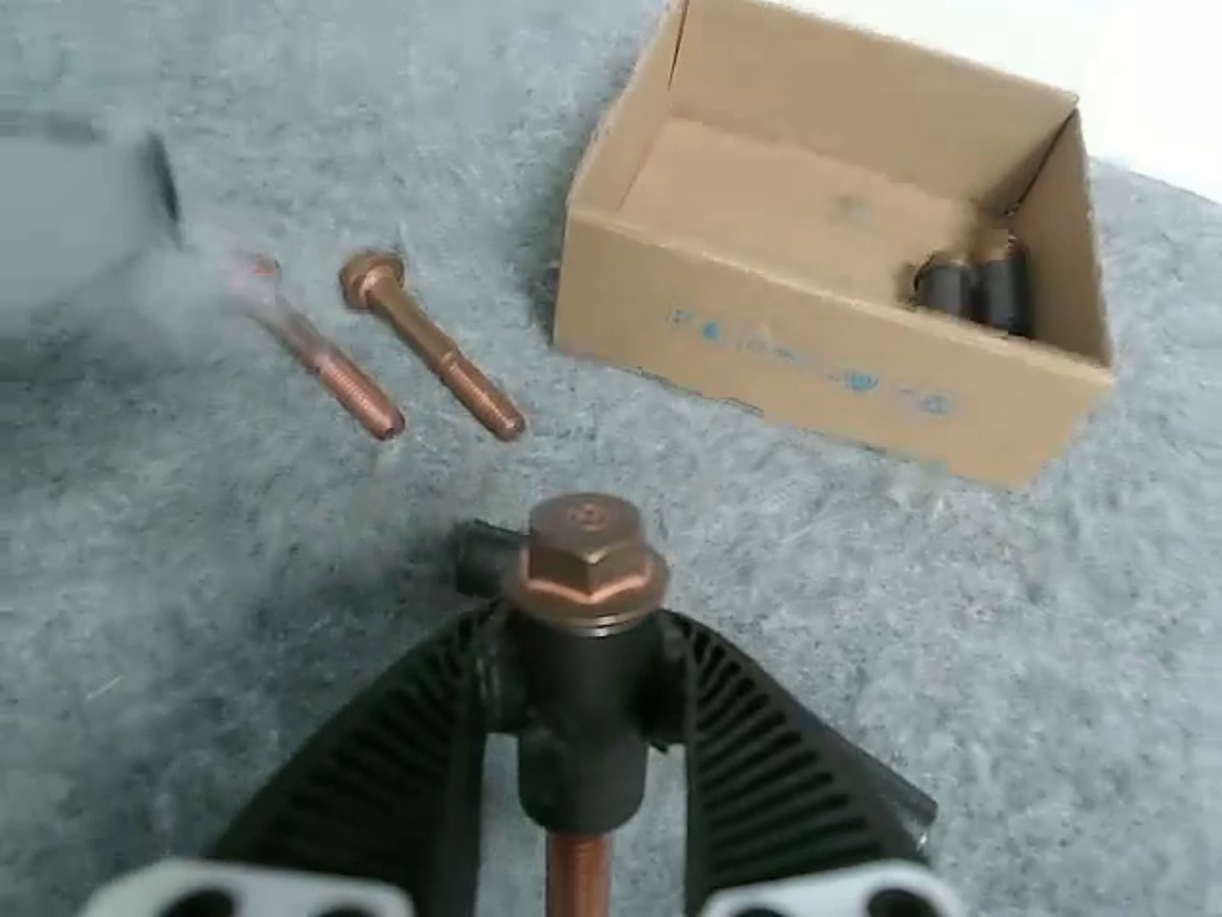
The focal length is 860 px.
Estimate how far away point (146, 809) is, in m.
0.17
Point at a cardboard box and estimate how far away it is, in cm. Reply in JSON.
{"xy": [783, 161], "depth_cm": 35.0}
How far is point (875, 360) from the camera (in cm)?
23.8
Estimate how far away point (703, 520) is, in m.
0.24
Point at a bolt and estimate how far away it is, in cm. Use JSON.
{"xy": [371, 276], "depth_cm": 25.7}
